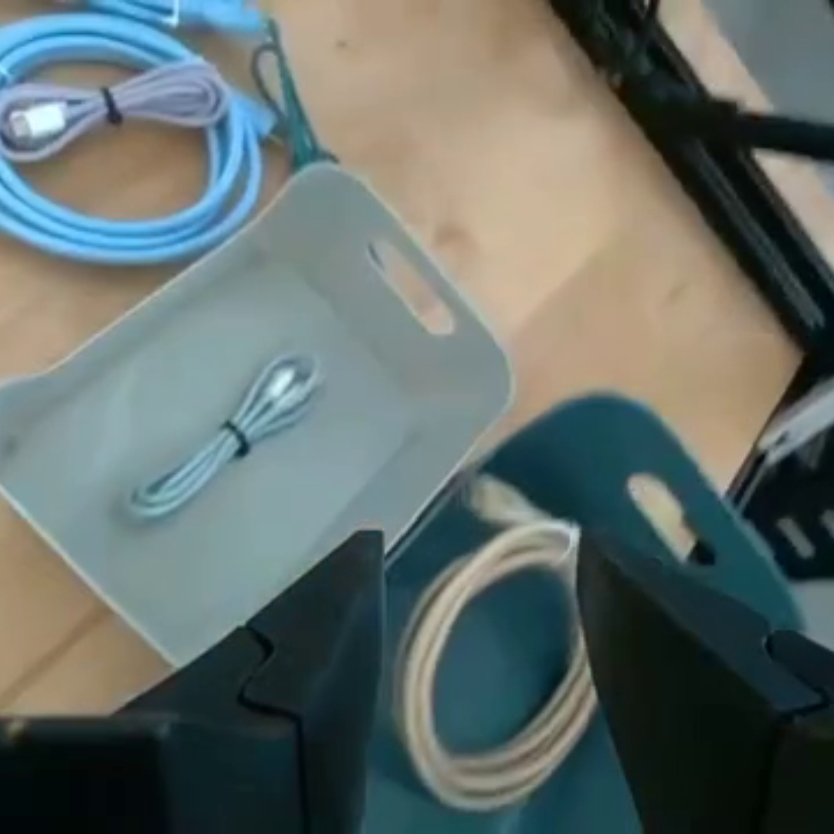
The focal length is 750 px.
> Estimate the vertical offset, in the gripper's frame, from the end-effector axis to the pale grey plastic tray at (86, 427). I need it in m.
Down by 0.057m
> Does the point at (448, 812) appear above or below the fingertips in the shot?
Below
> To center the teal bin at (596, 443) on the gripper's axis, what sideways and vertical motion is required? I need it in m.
Right by 0.075m and down by 0.070m
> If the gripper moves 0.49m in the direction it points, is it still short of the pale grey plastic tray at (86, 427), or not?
No
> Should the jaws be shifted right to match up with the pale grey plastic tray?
No
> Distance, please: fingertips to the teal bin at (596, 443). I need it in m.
0.247m
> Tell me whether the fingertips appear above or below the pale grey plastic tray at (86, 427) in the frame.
Below
